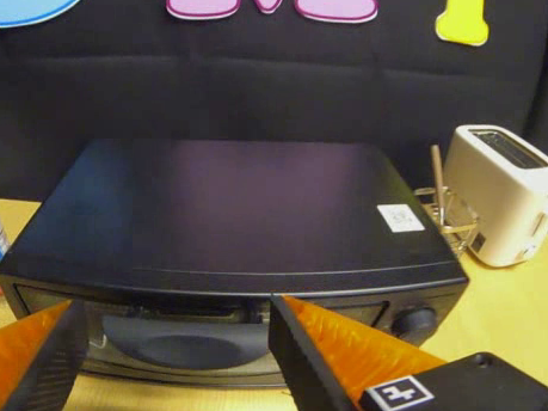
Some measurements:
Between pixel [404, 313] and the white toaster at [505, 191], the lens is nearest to pixel [404, 313].
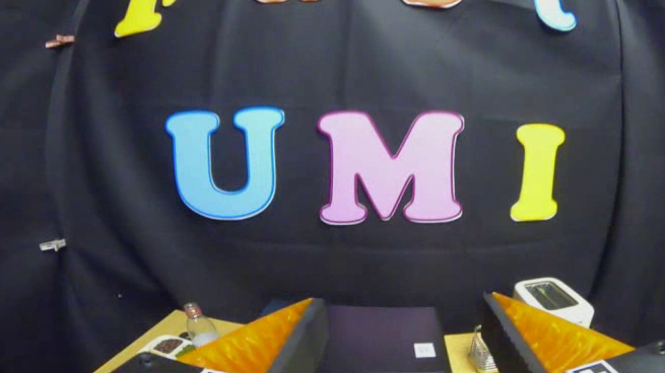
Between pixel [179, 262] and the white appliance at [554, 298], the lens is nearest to the white appliance at [554, 298].
